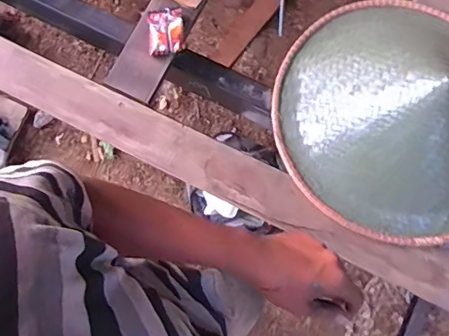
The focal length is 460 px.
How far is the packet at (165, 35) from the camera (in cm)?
82.6
